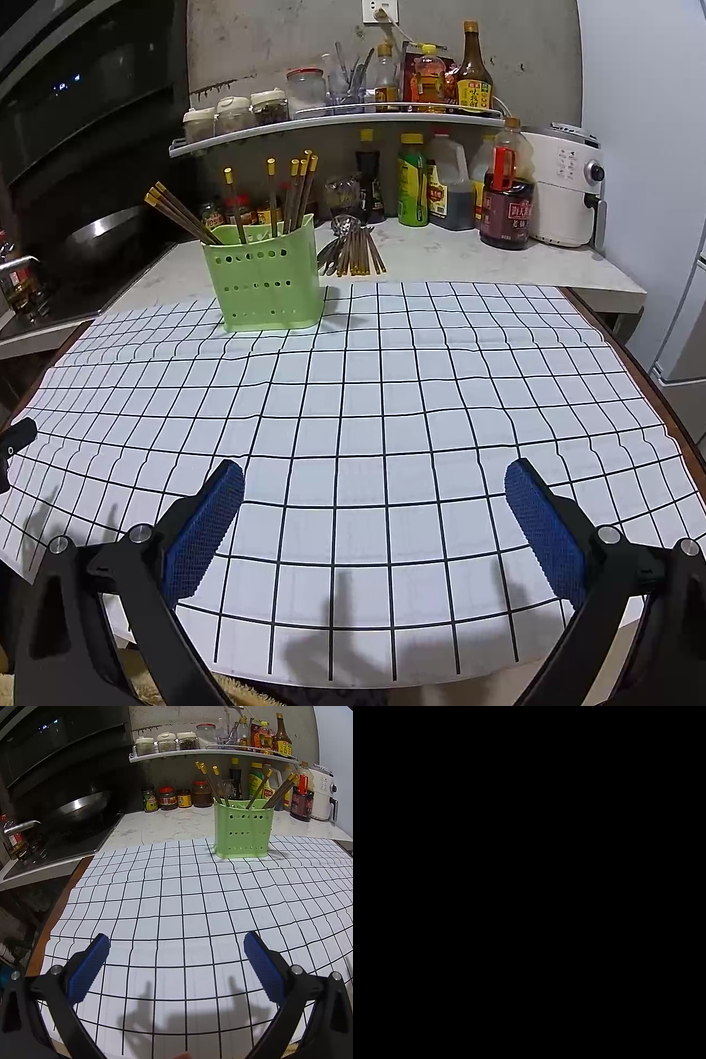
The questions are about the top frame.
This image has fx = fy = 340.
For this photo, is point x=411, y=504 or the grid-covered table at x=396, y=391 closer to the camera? Point x=411, y=504 sits closer.
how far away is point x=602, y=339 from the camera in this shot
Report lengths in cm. The camera is 38.0 centimetres from point x=602, y=339.
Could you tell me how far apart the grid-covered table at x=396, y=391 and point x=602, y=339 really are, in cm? Approximately 31.7 centimetres.
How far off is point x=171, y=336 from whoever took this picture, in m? It's roughly 0.465 metres from the lens.
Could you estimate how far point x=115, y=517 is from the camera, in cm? Close to 22.8 centimetres.
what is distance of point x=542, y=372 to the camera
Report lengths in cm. 34.1 centimetres, roughly.
